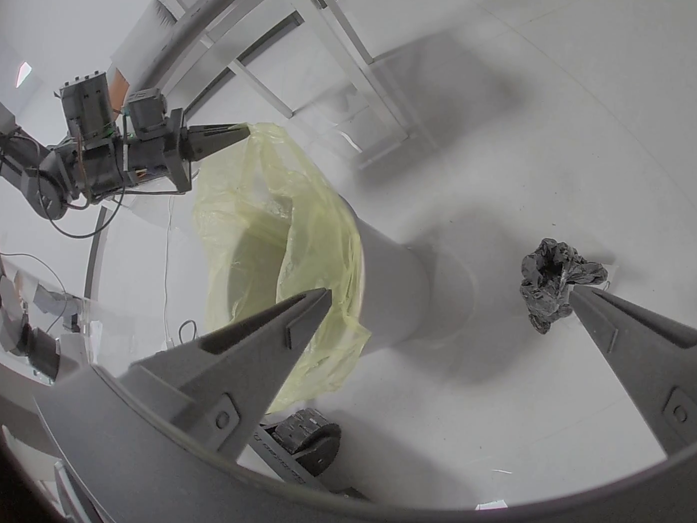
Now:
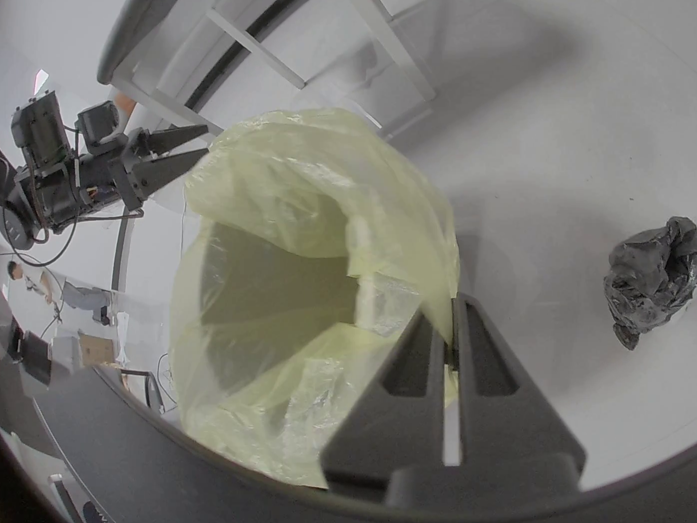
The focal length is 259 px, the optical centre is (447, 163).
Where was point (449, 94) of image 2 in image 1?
[418, 135]
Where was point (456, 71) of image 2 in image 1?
[425, 115]
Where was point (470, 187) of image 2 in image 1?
[431, 212]
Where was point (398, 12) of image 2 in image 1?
[379, 54]
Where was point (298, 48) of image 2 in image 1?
[284, 74]
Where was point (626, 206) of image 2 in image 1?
[549, 229]
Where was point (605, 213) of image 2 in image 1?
[532, 234]
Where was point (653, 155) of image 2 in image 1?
[574, 190]
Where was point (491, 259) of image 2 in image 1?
[445, 268]
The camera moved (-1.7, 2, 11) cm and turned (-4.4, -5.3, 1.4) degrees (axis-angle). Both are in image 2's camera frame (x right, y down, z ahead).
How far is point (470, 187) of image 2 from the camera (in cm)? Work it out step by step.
Match in image 1: (431, 212)
Lens distortion: small
With the camera's turn undone = (431, 212) rotated by (4.4, 5.3, -1.4) degrees = (456, 192)
Parallax in x = 456 - 470 = -14 px
Pixels from centre = 456 - 447 = 9 px
Depth = (focal length × move right - pixels from centre × move ahead) / parallax = (259 × (-1.7) - 9 × 11) / (-14) = (-440.3 - 99) / (-14) = -539.3 / (-14) = 38.5 cm
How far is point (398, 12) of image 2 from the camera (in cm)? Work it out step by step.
Match in image 1: (379, 54)
Lens distortion: too large to triangulate
Estimated depth ≈ 67.6 cm
